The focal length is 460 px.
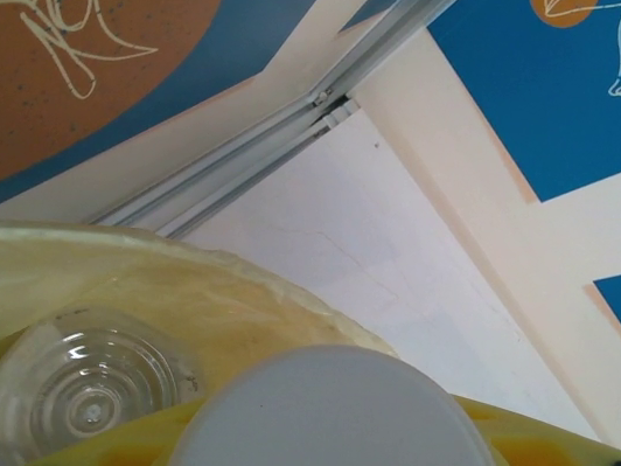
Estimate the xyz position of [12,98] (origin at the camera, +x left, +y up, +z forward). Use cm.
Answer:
(10.7, 4.8, 16.9)

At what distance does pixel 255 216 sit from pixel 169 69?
245 mm

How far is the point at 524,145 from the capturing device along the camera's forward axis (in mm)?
524

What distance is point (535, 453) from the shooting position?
0.07 metres

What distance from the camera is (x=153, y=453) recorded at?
0.228 ft

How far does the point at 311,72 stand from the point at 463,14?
17.4 cm

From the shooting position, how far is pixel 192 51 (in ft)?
0.79

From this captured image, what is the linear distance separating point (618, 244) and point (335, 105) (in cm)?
38.5

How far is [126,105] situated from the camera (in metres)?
0.24

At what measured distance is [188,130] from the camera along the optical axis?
37.1cm

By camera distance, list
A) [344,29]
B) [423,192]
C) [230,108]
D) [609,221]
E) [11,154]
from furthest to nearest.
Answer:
[423,192]
[609,221]
[344,29]
[230,108]
[11,154]

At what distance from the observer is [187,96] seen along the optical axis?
0.974 ft

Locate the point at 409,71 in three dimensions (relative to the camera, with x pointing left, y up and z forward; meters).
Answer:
(-0.121, 0.197, 0.563)

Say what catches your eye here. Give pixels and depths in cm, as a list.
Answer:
- white round disc [341, 428]: 5.3 cm

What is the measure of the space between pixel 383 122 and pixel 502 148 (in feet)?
0.53

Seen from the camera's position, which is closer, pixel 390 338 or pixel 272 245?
pixel 272 245

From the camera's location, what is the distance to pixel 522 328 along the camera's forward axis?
2.169 feet

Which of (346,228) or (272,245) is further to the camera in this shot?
(346,228)
